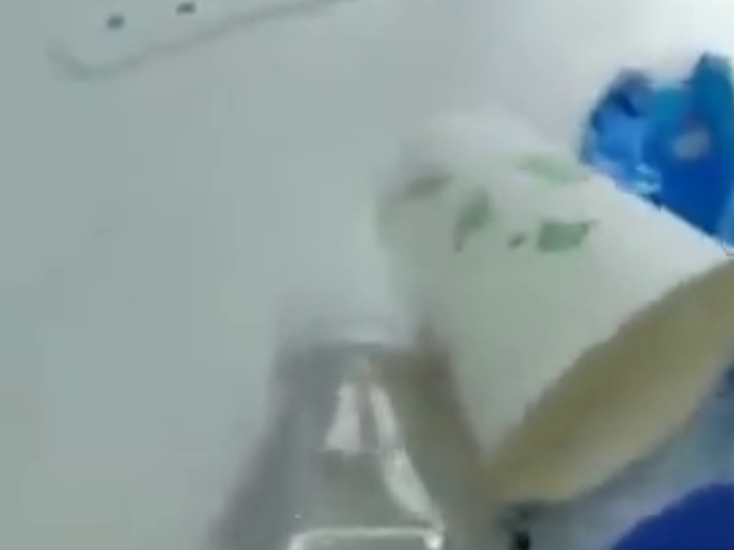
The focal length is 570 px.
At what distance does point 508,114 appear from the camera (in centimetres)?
23.8

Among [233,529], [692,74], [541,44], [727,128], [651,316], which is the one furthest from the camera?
[541,44]

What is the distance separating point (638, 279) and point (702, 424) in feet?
0.30

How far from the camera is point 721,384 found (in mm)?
156

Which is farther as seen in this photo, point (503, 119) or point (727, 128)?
point (503, 119)

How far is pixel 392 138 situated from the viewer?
0.22 m

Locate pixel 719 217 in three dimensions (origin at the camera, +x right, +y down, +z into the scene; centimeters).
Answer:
(12.2, -2.5, 17.3)

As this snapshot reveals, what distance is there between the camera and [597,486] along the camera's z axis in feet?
0.44

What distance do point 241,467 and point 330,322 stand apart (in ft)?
0.17

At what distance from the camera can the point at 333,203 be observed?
7.64 inches

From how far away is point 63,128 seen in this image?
0.20 meters

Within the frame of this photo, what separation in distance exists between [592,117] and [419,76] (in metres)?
0.08

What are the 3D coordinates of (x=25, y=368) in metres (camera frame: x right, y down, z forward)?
(-0.100, 0.024, 0.145)

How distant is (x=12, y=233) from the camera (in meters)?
0.17

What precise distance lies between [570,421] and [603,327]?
0.069ft

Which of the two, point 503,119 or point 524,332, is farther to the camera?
point 503,119

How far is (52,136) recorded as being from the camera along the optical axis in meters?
0.20
